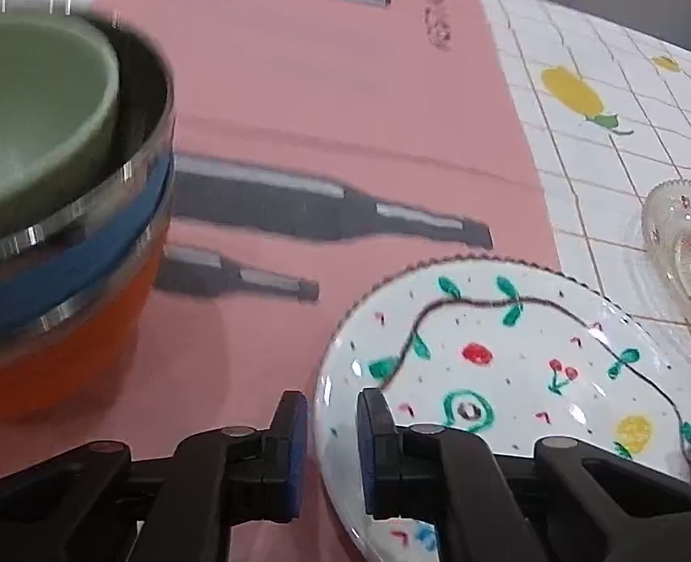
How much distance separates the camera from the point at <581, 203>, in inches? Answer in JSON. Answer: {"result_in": 11.7}
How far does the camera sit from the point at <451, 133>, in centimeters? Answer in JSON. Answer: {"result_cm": 31.3}
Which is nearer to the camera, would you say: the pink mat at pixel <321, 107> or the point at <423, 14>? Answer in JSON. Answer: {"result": "pink mat at pixel <321, 107>"}
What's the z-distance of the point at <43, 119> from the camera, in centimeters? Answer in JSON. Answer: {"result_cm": 15.7}
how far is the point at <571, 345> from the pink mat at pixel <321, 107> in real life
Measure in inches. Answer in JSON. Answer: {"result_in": 7.0}
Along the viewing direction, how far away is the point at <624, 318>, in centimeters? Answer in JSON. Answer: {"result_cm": 21.2}
